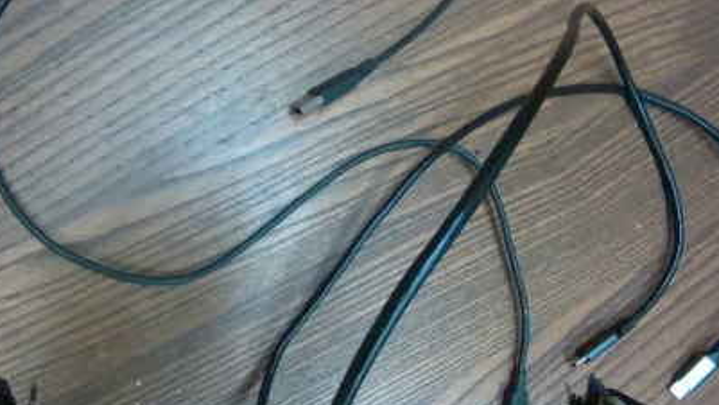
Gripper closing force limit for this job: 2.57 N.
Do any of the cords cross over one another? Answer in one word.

Yes

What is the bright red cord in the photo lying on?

The cords are black or dark rather than bright red, and they lie on a wood-grain surface.

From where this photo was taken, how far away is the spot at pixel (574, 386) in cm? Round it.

33 cm

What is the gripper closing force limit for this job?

The gripper closing force limit is 2.57 N.

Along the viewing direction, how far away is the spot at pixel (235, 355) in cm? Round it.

28 cm

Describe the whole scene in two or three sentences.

Several dark cables with connectors on their ends are spread loosely over a brown wood-grain surface. They curve and overlap, and a pale, bluish patch of glare brightens the surface toward the left. Small parts of dark objects show at the bottom edge.

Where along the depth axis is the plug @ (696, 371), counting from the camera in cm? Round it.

35 cm

